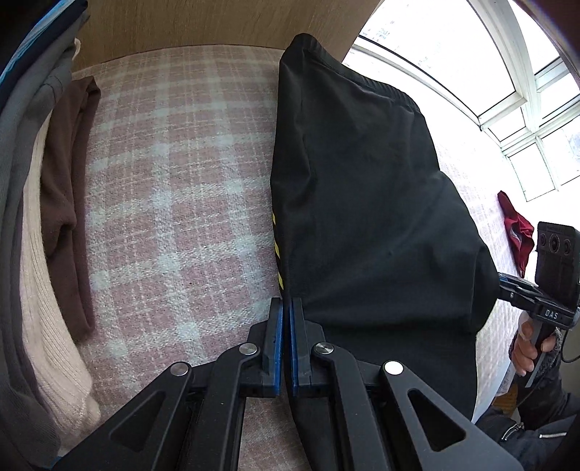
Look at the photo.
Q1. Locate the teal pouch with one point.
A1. This photo doesn't show any teal pouch.

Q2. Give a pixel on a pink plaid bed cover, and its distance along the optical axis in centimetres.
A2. column 174, row 203, 12.4 centimetres

